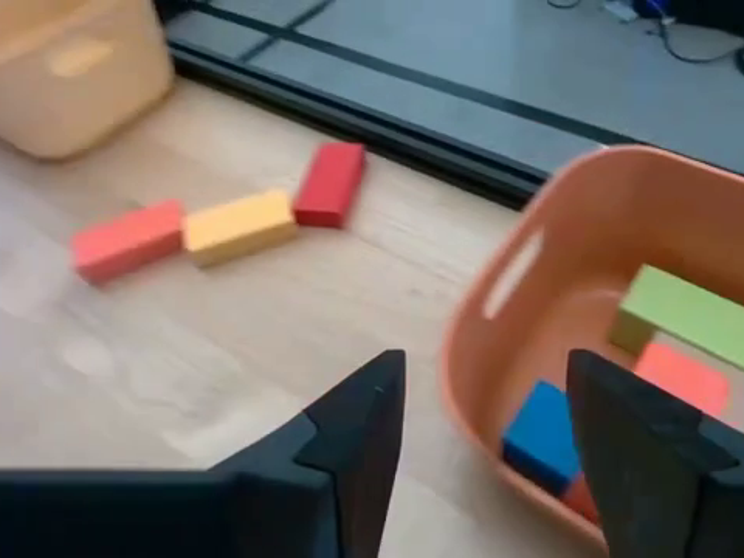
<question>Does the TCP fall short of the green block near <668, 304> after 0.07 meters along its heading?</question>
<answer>yes</answer>
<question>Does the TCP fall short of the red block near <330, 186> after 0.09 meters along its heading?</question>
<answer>yes</answer>
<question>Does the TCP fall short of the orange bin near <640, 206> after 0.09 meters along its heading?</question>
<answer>yes</answer>
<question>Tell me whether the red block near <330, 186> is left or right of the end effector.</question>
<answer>I'd say left.</answer>
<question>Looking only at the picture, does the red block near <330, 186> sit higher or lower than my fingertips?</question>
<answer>In the picture, the red block near <330, 186> appears higher than the fingertips.</answer>
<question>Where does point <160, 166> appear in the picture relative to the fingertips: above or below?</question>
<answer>Point <160, 166> appears above the fingertips in the picture.</answer>
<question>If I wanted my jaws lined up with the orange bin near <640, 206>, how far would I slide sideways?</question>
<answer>Maybe 7.9 centimeters right.</answer>
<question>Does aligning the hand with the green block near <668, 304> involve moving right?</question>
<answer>yes</answer>
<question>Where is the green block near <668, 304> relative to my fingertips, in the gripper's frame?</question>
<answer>The gripper should go 9.0 centimeters right, 3.1 centimeters down and 10.6 centimeters forward.</answer>
